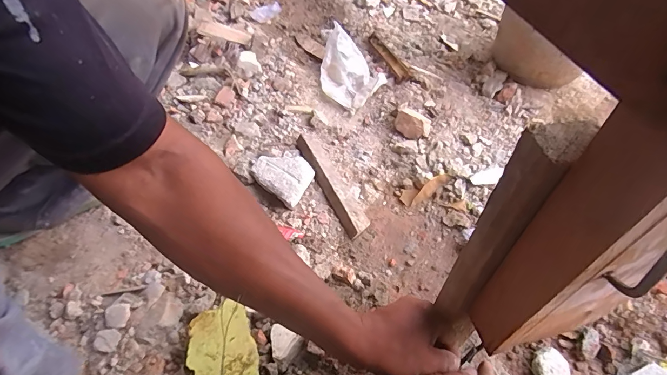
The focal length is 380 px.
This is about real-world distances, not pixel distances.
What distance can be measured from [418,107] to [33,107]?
61.5cm

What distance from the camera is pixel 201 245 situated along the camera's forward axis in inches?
12.07

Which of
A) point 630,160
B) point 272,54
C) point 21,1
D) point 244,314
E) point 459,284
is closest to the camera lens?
point 630,160

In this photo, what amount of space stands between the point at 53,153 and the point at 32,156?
187 mm

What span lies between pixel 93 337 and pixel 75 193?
0.189 m

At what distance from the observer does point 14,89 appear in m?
0.217

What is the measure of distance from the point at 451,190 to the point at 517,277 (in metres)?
0.369

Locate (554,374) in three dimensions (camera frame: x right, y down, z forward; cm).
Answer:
(27.6, 23.3, 47.7)

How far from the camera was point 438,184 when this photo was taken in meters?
0.633

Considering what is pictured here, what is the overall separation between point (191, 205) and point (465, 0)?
0.946 m

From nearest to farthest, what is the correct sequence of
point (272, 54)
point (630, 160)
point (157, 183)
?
point (630, 160) → point (157, 183) → point (272, 54)

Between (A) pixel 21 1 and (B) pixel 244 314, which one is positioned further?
(B) pixel 244 314

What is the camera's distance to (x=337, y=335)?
340 millimetres

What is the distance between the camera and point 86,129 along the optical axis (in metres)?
0.242

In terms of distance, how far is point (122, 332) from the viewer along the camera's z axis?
487 millimetres

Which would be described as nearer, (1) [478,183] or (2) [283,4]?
(1) [478,183]

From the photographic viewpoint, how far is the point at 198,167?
0.303 meters

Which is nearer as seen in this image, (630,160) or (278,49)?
(630,160)

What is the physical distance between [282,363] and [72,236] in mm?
388

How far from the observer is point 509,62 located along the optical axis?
79.2cm

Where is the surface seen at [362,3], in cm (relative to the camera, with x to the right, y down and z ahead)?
(7.2, -46.0, 95.8)

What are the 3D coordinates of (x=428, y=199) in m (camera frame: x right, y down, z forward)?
(0.156, 0.019, 0.631)

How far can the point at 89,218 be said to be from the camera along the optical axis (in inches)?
23.60
